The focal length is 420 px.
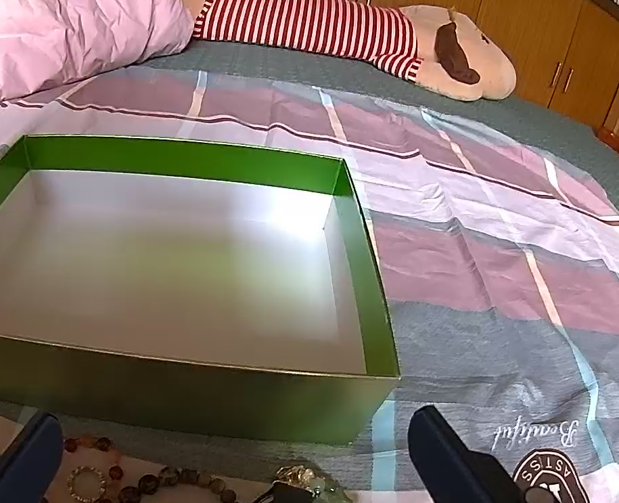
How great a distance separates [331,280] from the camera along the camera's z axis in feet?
1.07

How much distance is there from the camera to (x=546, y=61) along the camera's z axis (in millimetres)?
1152

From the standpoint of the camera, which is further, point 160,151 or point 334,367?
point 160,151

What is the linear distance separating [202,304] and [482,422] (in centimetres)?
21.5

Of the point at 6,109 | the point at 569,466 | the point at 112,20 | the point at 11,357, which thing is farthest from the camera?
the point at 112,20

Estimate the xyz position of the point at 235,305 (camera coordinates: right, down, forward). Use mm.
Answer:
(-52, 38, 288)

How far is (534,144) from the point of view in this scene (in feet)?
2.64

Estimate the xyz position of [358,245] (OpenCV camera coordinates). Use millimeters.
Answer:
(32, -4, 272)

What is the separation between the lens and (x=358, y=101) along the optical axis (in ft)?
2.18

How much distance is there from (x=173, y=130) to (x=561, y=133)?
3.455 ft

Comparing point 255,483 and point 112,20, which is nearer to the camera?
point 255,483

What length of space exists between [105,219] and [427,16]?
961 mm

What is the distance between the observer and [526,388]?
284 mm

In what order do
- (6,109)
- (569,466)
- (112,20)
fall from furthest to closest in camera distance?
(112,20), (6,109), (569,466)

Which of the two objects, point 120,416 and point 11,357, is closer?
point 11,357

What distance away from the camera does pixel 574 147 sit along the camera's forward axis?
0.93 m

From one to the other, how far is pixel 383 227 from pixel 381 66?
680mm

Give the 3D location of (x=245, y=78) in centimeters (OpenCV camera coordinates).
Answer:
(-10.1, -30.1, 67.2)

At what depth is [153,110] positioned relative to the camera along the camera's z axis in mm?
517

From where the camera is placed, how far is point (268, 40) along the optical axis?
89.8 cm

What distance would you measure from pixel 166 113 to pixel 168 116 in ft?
0.05

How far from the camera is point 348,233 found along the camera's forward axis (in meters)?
0.30

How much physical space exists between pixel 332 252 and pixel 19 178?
0.890 feet
